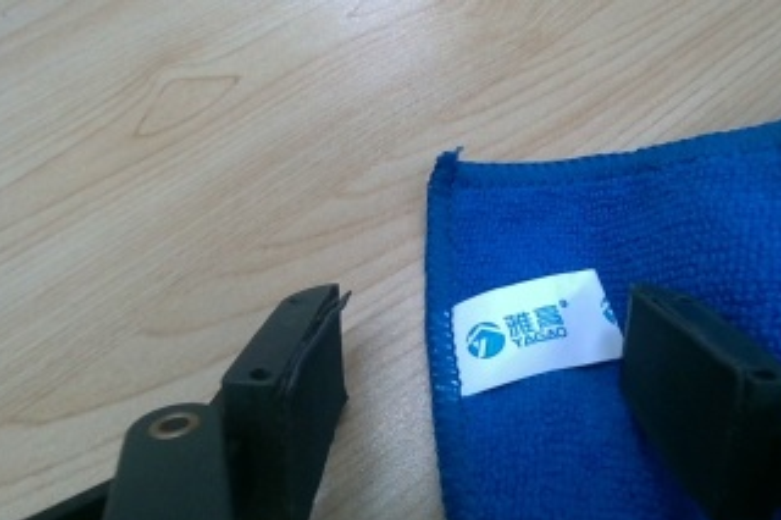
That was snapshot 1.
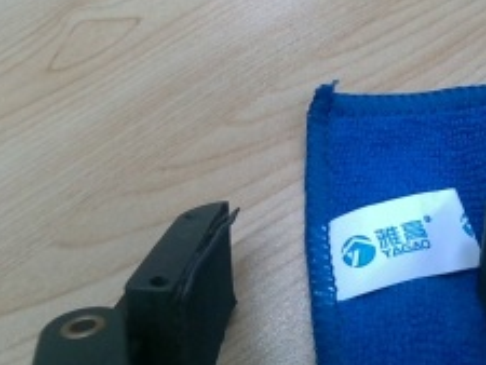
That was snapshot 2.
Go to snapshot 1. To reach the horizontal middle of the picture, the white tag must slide left.
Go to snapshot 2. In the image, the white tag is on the right.
